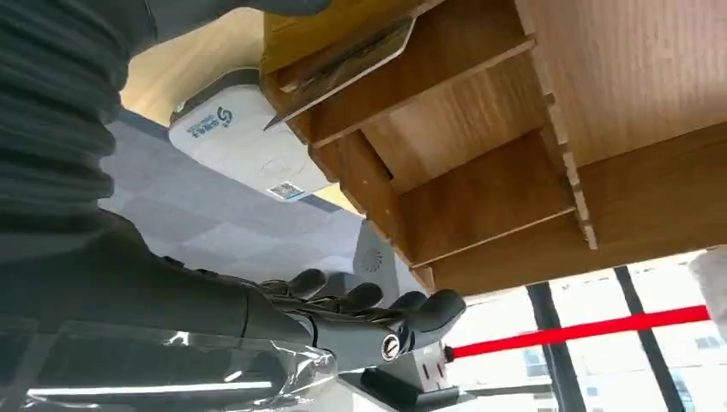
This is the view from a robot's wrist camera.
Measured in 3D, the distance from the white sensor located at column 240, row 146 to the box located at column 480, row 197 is 162 millimeters.
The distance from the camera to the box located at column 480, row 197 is 216 millimeters.
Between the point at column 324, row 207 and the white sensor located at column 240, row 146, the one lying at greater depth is the point at column 324, row 207.
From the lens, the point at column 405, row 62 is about 157 millimeters away.
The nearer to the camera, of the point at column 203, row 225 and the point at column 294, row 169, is the point at column 294, row 169.
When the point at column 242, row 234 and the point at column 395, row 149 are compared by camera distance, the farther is the point at column 242, row 234.
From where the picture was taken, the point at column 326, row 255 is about 2964 millimeters away.
